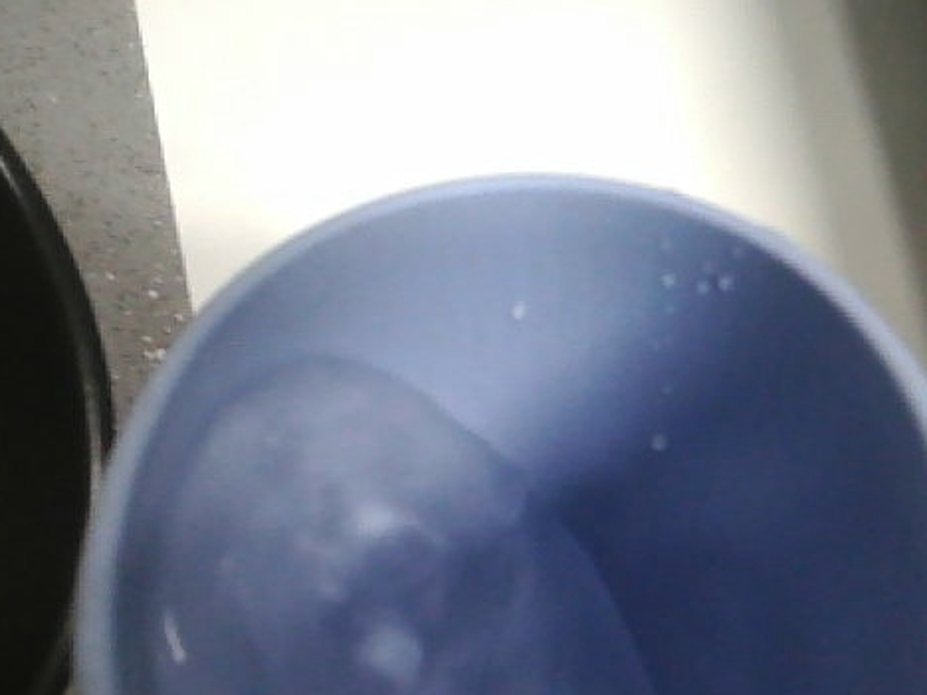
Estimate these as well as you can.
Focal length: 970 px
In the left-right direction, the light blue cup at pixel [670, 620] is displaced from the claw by 1.5 centimetres to the right.
